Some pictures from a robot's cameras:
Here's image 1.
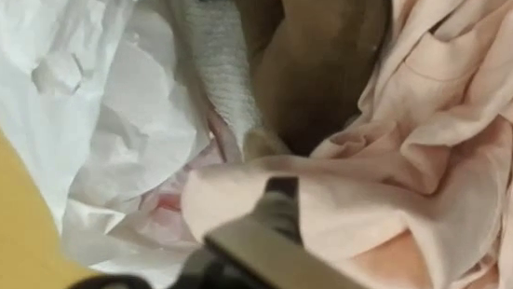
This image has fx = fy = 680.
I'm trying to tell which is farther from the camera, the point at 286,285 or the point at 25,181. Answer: The point at 25,181.
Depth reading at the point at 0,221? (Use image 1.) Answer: 0.553 meters.
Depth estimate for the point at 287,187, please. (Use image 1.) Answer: 0.146 meters.
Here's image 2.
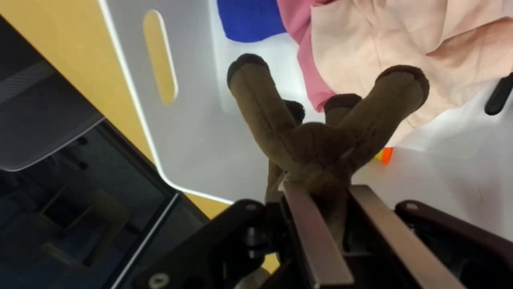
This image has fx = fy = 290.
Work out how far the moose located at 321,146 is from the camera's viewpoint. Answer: 0.131 meters.
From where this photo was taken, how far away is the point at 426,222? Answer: 0.113 meters.
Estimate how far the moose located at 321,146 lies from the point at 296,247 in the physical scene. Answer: 0.053 meters.
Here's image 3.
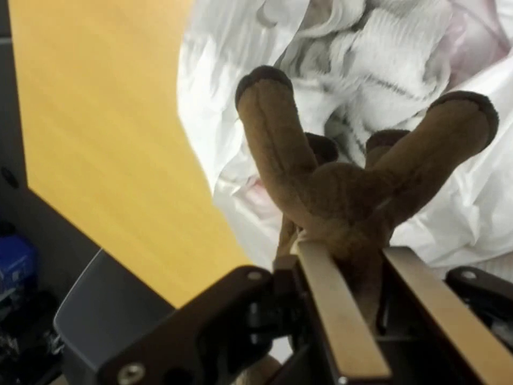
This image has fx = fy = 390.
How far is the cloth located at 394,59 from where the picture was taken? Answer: 0.292 meters.
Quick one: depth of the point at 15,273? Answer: 3.575 meters.
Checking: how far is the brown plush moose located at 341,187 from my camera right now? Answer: 0.132 meters.
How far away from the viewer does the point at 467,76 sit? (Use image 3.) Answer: 0.330 meters.
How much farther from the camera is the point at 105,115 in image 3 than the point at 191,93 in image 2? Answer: 0.265 meters.
